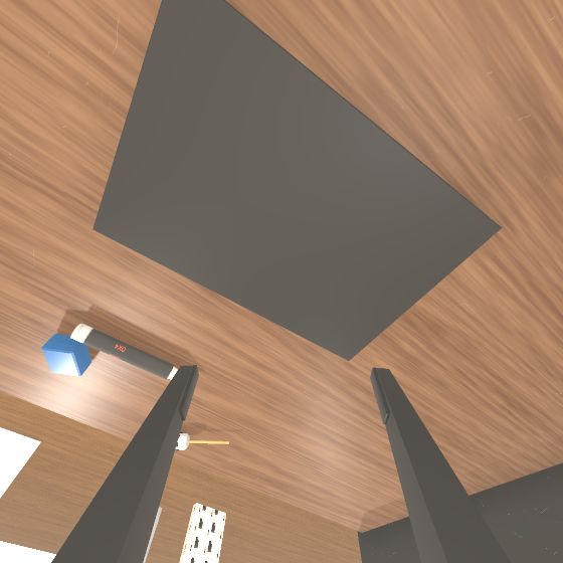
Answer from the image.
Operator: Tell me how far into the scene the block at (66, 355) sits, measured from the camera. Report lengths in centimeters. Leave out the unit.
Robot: 29.6
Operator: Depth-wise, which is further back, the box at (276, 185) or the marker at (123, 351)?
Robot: marker
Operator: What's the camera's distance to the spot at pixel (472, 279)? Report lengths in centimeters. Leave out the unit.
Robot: 25.8
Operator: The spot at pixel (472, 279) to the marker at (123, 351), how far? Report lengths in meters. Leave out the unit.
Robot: 0.347
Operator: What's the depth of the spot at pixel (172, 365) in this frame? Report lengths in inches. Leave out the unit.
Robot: 12.8
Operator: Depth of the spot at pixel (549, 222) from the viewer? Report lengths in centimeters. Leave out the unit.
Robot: 22.7
